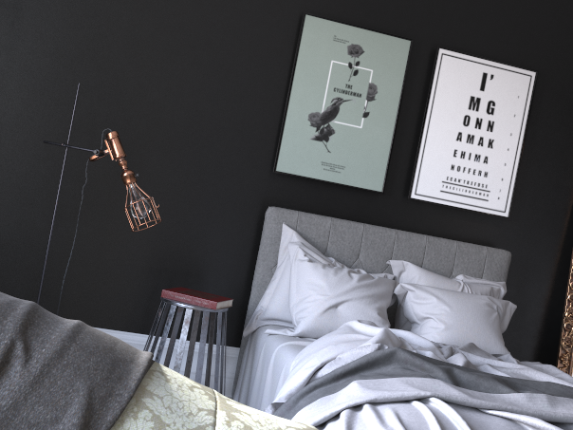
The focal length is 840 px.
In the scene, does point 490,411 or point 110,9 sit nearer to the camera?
point 490,411

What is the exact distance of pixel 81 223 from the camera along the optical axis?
534cm

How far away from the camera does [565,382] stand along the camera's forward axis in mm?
4233

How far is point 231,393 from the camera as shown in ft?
18.4

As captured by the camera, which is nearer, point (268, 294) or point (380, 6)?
point (268, 294)

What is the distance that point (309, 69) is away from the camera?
5.57 meters

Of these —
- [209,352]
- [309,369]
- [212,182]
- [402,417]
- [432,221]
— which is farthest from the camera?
[432,221]

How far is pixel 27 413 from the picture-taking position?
136 cm

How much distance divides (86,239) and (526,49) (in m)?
3.33

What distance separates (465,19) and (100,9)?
8.15 feet

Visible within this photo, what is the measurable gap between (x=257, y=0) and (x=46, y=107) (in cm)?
152

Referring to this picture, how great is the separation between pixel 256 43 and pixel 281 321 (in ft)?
5.97

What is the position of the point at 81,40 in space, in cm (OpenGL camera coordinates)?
(-128, 109, -527)

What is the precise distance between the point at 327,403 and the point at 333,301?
158 cm

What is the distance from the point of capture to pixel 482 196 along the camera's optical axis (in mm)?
5909

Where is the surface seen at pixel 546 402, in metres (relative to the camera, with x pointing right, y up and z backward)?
(1.13, -0.81, -3.63)

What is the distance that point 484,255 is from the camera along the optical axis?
5.82 meters

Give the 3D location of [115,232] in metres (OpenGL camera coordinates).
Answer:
(-1.09, -0.11, -5.40)

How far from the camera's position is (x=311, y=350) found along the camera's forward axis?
4252mm

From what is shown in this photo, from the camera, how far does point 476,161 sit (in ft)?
19.3

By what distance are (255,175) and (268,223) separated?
35cm

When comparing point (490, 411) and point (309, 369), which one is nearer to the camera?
point (490, 411)

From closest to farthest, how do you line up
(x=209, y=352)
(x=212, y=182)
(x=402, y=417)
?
(x=402, y=417) → (x=209, y=352) → (x=212, y=182)
